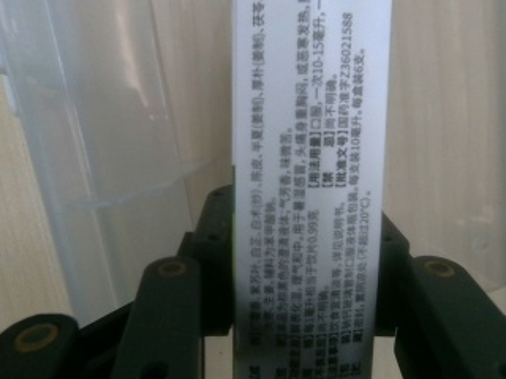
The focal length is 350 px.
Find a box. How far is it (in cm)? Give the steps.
Position in the image: (309, 158)
Opposite edges: (234, 189), (381, 189)
Size in pixels = 381 - 234 = 147 px
Real size ≈ 2.9 cm
Distance = focal length * real size / size in pixels = 350 * 2.9 / 147 = 6.9 cm
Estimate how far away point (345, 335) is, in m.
0.071
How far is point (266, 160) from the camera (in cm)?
6.4
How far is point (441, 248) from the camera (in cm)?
18.6
